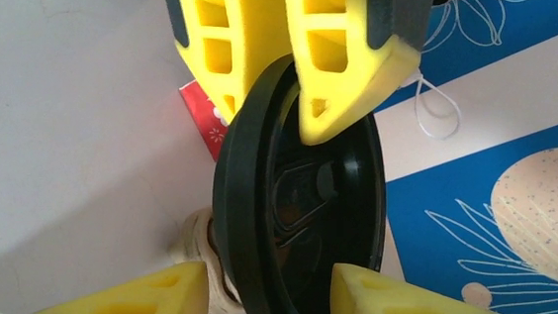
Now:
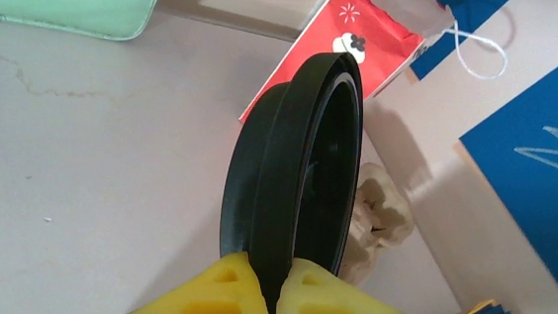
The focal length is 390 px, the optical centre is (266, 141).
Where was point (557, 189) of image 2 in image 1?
[450, 257]
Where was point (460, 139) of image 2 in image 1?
hidden
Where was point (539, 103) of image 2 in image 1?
[459, 176]
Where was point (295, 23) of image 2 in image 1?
hidden
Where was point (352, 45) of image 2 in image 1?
hidden
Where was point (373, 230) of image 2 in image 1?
hidden
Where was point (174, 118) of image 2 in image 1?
[110, 58]
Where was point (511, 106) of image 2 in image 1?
[435, 171]
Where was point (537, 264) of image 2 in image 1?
out of view
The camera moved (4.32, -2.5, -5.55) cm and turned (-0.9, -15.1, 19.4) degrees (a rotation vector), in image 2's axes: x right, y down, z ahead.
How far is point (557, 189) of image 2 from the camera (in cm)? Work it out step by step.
In image 1: (450, 257)
Lens distortion: small
With the camera's turn undone = (450, 257) rotated by (0.9, 15.1, -19.4) degrees = (630, 173)
Disparity in x = 630 - 557 = 73 px
Pixels from centre = 630 - 266 = 364 px
Depth = (focal length · move right - pixels from centre · move ahead) / disparity = (390 · 4.32 - 364 · (-5.55)) / 73 = (1684.8 - (-2020.2)) / 73 = 3705 / 73 = 50.8 cm
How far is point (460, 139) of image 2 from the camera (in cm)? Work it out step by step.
In image 1: hidden, so can't triangulate
Estimated depth ≈ 62.0 cm
